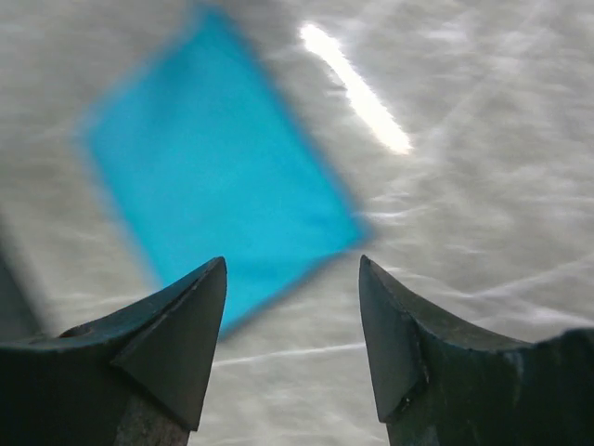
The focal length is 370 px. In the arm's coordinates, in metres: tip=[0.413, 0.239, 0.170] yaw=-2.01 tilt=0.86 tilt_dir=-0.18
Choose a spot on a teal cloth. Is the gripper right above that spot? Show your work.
Teal cloth: at (211, 172)
Going straight down, the gripper lands at: (356, 234)
Offset right in the image ≈ -0.134 m
Offset up in the image ≈ 0.053 m
Image right, in the arm's axes = (cos(yaw), sin(yaw)) = (cos(-2.01), sin(-2.01)) = (-0.425, -0.905)
Image up, in the arm's axes = (-sin(yaw), cos(yaw)) = (0.905, -0.425)
Move = offset right · image right + offset up · image up = -0.134 · (-0.425, -0.905) + 0.053 · (0.905, -0.425) = (0.105, 0.099) m
New position = tip + move = (0.413, 0.239) + (0.105, 0.099) = (0.518, 0.338) m
Length of the move = √(0.105² + 0.099²) = 0.144 m
Lined up (within 0.02 m)? 0.144 ≥ 0.02, so no
